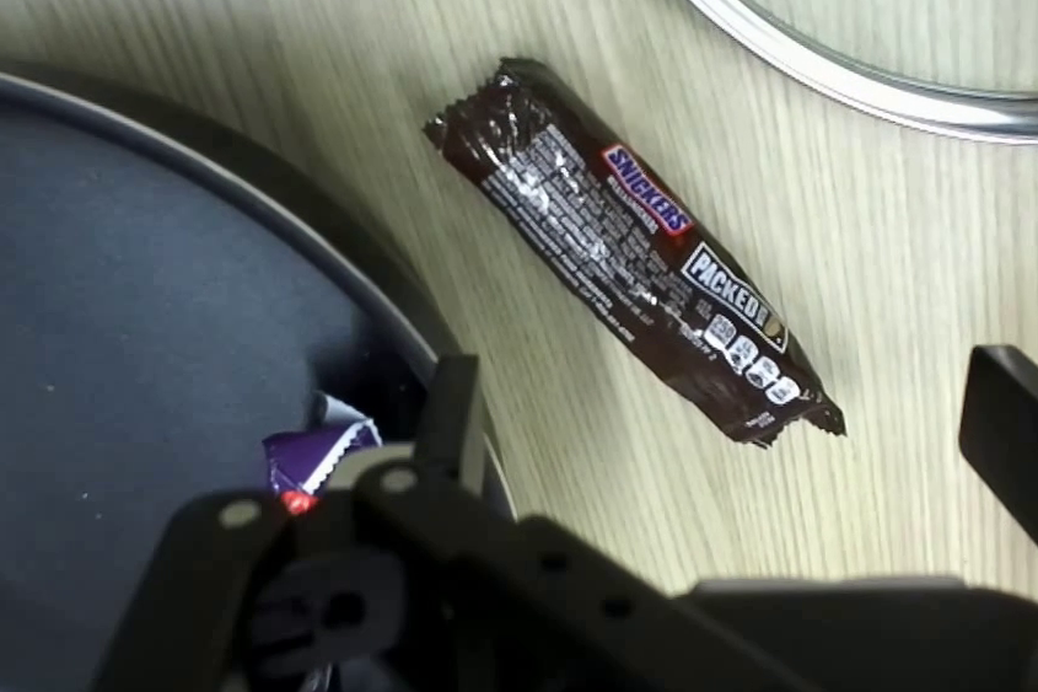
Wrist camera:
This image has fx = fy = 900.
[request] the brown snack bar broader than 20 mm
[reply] yes
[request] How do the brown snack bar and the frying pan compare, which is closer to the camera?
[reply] the brown snack bar
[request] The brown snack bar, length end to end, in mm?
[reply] about 123 mm
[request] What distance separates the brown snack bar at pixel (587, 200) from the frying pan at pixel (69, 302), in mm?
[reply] about 154 mm
